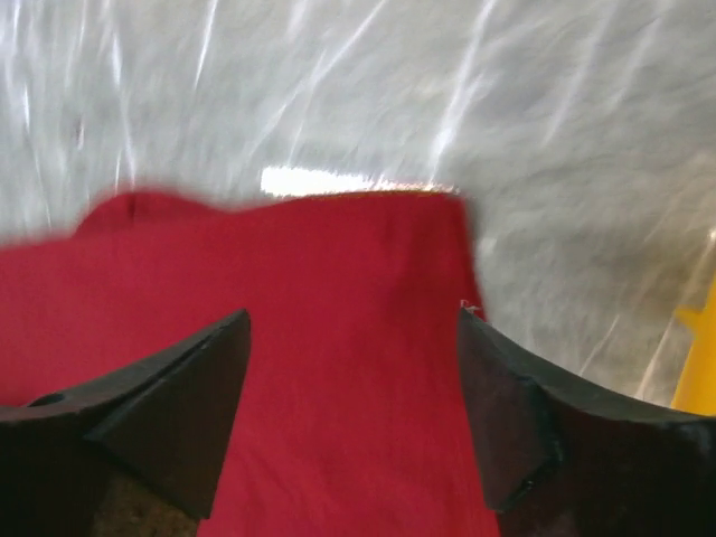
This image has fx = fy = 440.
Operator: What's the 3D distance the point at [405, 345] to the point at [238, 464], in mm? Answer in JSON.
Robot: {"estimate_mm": 148}
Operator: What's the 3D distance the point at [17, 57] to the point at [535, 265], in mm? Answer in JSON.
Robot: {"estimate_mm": 371}
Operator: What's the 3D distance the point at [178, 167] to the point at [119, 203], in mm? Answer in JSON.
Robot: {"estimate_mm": 60}
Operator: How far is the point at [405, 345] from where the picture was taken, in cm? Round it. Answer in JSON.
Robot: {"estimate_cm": 22}
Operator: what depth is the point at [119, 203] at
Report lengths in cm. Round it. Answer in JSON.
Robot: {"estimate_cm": 29}
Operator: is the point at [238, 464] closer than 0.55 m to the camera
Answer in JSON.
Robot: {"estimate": true}
